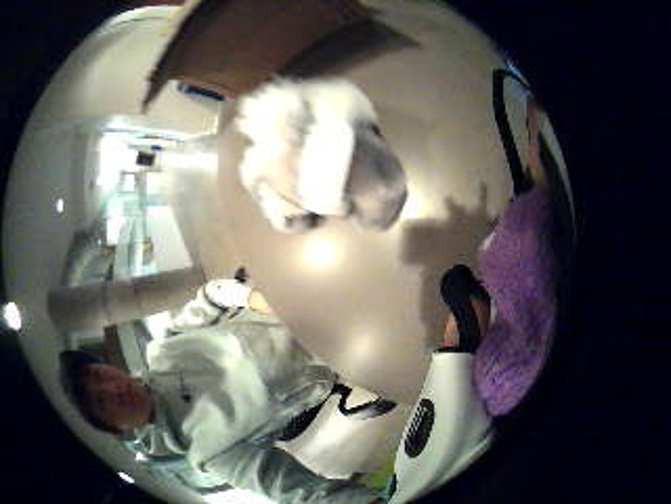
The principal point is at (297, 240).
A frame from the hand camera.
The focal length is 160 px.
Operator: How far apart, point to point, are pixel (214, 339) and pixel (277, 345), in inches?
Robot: 6.7 inches
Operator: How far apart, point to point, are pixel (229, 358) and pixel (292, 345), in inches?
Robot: 6.8 inches
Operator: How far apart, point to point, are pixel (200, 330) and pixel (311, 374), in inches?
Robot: 13.4 inches
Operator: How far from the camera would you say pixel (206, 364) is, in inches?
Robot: 11.3 inches
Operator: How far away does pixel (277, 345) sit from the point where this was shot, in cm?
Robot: 39.0 centimetres
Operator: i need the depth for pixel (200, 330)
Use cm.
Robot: 39.2 centimetres
